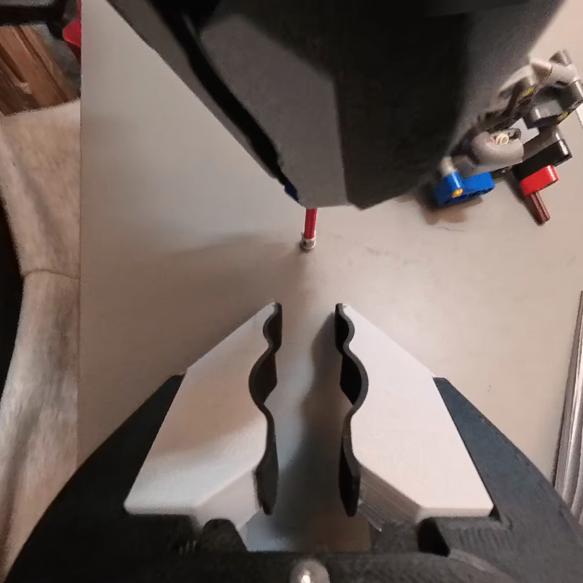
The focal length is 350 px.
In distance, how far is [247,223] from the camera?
177 millimetres

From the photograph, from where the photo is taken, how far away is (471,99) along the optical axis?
3.1 centimetres

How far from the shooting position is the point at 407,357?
0.098m

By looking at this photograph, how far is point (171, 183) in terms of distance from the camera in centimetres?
18.6

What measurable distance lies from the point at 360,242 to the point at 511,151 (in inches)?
2.79

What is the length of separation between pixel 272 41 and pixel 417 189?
0.163 metres

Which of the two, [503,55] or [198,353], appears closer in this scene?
[503,55]

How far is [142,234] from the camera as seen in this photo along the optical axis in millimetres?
175

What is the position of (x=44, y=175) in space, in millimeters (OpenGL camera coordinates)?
(-174, 78, -270)

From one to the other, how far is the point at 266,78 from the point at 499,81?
2.9cm

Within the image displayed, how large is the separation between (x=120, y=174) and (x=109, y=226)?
30mm

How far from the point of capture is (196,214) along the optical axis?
17.9 cm

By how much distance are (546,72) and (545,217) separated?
0.202 feet

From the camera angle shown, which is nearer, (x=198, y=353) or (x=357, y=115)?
(x=357, y=115)

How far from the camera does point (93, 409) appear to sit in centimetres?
14.0

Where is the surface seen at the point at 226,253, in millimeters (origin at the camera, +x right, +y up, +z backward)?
(-30, 16, -171)

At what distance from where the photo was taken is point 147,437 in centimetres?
7.4

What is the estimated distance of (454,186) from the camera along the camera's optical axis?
6.37 inches

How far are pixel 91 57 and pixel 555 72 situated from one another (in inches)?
9.15

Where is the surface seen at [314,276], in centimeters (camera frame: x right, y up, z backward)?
(1.1, 0.5, -16.6)
